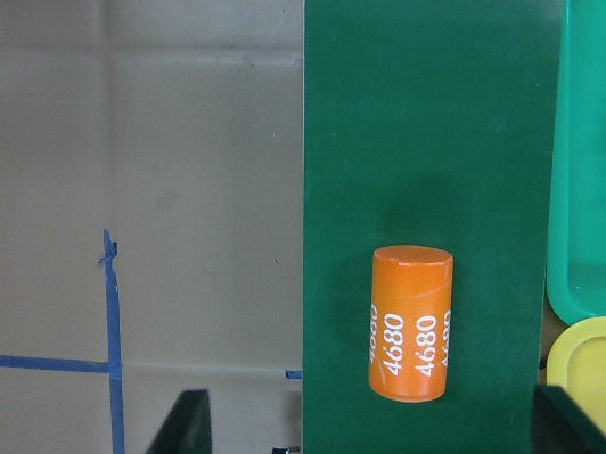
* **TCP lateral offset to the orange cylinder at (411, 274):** right 3.2 centimeters
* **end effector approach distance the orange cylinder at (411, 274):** 12.8 centimeters
